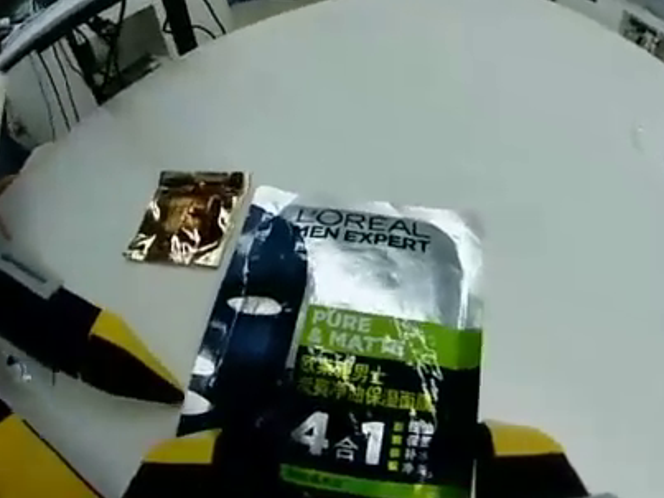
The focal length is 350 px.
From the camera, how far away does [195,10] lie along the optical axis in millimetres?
1398

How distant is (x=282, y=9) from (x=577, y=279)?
322.5 cm

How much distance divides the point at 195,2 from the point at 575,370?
6.584ft

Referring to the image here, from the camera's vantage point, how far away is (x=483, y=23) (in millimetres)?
356

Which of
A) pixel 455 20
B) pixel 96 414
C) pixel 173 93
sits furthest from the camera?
pixel 455 20

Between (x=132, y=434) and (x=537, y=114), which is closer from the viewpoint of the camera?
(x=132, y=434)

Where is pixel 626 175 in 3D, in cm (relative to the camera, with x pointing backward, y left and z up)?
(-18.7, -22.0, 6.2)

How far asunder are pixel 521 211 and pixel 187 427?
0.196 meters

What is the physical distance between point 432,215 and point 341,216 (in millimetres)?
46

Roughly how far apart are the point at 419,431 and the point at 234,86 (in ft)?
0.932

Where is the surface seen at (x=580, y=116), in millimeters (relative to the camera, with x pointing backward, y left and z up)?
(-229, -213, 122)

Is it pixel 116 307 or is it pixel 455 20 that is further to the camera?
pixel 455 20

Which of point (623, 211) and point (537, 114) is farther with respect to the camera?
point (537, 114)

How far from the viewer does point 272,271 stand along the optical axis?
0.519 ft

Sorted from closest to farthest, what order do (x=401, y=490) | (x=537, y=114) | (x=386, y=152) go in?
1. (x=401, y=490)
2. (x=386, y=152)
3. (x=537, y=114)

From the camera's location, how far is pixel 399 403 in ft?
0.394

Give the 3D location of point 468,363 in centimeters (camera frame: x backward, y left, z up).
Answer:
(-12.6, -5.5, -4.6)

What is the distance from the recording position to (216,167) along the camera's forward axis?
0.207m

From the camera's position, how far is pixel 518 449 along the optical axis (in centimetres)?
6.6

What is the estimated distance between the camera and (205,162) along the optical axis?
0.210 m

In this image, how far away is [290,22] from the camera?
0.362 m

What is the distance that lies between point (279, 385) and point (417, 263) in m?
0.081

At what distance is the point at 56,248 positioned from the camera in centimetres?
18.5
